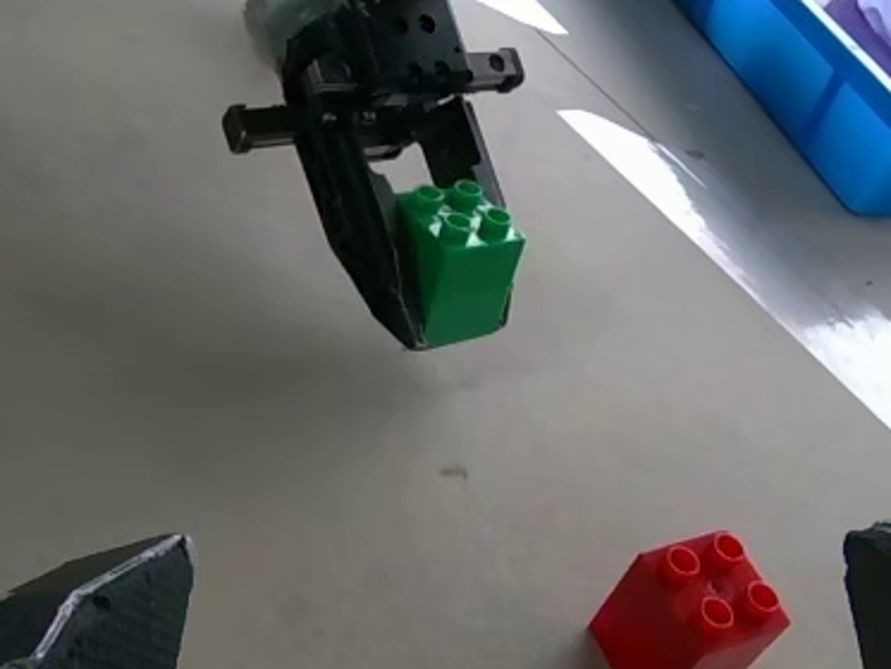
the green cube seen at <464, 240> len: 1.8 in.
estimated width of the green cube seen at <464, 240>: 1.2 in.
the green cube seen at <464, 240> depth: 10.8 in.
